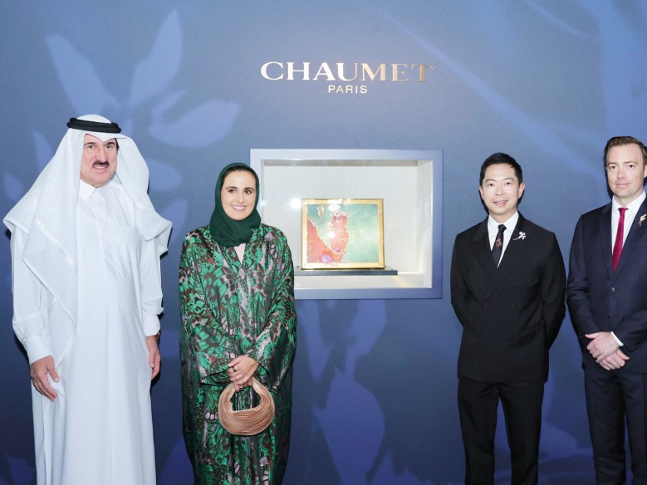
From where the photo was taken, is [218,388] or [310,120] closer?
[218,388]

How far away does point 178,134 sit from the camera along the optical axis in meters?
3.39

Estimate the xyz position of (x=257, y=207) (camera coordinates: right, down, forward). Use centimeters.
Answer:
(-32, -17, 323)

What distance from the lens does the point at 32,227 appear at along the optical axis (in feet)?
8.79

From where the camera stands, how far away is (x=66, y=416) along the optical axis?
2.68 meters

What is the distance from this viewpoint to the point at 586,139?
11.3 feet

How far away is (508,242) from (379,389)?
1.05m

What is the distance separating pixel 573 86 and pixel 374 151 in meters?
1.11

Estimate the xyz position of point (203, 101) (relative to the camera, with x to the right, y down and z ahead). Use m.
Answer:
(-0.61, -0.72, 3.40)

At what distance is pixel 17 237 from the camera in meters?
2.75

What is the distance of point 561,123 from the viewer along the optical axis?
345 cm

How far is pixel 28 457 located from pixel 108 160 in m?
1.68

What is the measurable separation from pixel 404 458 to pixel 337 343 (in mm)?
726

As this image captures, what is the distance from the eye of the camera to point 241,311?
2914mm

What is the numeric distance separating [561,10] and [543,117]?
0.56 meters

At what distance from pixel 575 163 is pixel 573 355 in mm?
1028

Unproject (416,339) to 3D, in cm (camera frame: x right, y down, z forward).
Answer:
(50, 52, 344)

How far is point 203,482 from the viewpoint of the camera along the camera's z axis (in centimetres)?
292

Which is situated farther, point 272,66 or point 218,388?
point 272,66

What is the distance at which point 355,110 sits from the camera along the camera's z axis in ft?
11.3
